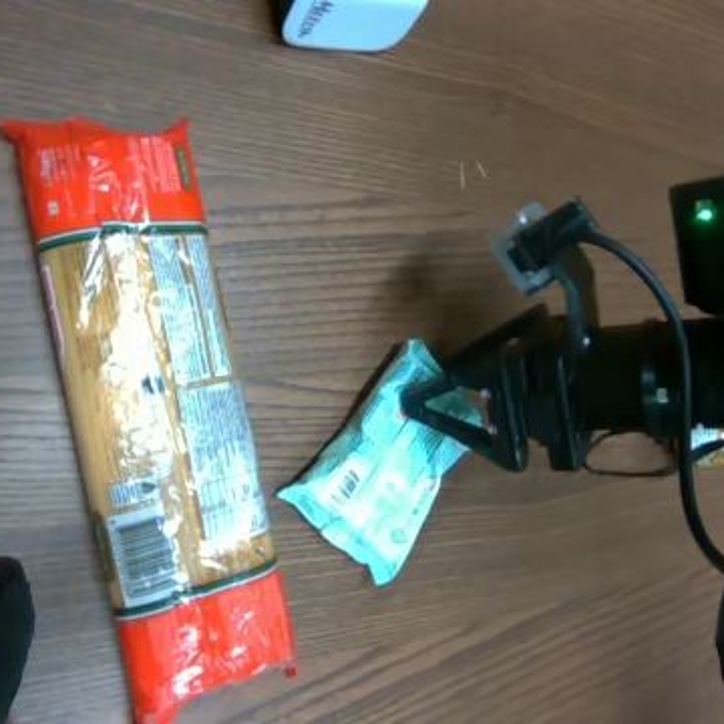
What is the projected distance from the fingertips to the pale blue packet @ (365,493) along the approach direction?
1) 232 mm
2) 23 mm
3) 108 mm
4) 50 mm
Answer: 1)
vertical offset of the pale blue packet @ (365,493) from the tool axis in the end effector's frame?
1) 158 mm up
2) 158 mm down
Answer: 2)
